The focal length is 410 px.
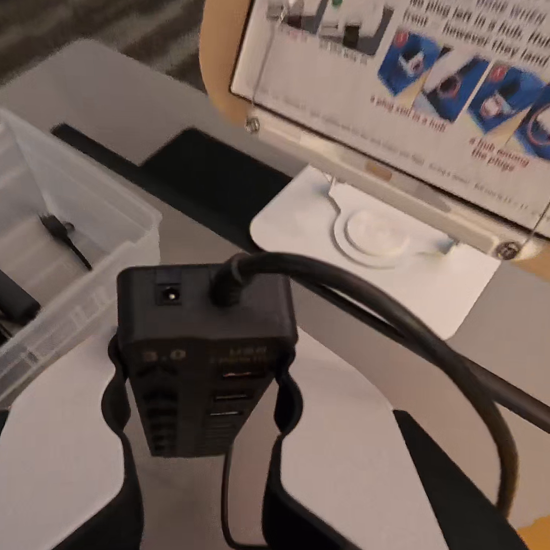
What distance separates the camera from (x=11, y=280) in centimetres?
36.8

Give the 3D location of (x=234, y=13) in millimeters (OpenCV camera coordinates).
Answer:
(-35, -176, 328)

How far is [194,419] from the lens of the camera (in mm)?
142

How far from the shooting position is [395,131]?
29.6 centimetres

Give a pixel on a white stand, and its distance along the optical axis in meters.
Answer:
[406,234], 0.455 meters

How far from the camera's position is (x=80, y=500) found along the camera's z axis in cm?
6.0

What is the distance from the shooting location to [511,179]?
275mm

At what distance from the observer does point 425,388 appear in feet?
1.198

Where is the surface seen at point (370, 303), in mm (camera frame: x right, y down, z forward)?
(18, 7, 87)

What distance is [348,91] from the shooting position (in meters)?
0.304

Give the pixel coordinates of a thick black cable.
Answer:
(403, 310)

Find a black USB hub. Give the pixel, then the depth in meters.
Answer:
[203, 392], 0.121 meters

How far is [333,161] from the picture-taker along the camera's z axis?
1.005 ft
